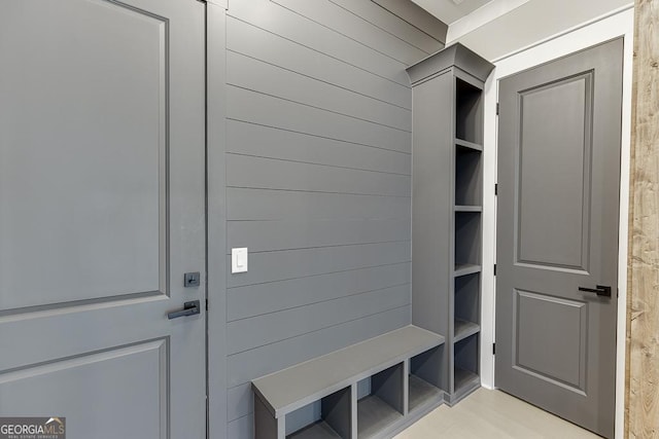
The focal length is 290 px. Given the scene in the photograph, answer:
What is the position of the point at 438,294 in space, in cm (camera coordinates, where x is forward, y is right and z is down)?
(221, 82, 57)

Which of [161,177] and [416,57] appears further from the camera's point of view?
[416,57]

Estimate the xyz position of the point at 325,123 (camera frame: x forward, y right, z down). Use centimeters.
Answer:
(187, -2, -61)

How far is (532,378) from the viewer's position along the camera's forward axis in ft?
7.07

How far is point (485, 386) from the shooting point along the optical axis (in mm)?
2400

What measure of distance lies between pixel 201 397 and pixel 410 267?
1681 mm

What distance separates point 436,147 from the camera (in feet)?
7.29

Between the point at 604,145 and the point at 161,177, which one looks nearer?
the point at 161,177

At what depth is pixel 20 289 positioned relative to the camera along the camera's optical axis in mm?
1067

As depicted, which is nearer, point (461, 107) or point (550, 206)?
point (550, 206)

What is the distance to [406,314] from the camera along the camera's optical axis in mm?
2365

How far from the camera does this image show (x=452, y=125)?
2117 millimetres

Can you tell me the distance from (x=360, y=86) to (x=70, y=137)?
1645 millimetres

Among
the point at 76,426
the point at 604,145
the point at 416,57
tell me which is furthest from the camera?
the point at 416,57

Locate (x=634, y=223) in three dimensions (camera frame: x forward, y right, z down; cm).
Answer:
(130, 136, 2)

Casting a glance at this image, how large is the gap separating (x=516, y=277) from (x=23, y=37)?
119 inches

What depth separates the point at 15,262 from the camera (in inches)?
41.6

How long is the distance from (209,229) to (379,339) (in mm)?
1435

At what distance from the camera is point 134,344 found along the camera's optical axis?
1271 mm

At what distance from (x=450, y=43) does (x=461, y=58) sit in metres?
0.57

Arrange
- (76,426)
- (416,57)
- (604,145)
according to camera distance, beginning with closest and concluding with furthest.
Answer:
1. (76,426)
2. (604,145)
3. (416,57)

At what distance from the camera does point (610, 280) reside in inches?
71.4

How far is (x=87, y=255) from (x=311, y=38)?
1651 millimetres
